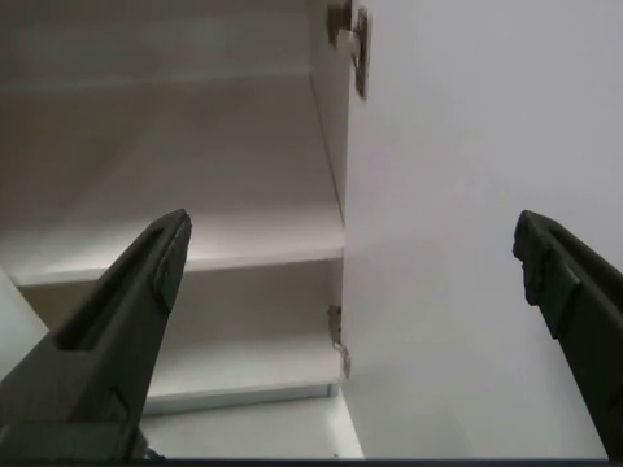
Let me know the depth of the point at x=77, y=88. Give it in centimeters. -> 71.3 centimeters.
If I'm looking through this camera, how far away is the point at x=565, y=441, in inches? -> 6.3 inches.
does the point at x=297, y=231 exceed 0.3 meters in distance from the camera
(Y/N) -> Y.
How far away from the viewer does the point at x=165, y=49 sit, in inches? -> 27.6 inches.
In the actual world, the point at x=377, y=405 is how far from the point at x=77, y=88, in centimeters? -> 68.2 centimeters.
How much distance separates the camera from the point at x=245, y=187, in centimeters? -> 55.2 centimeters.
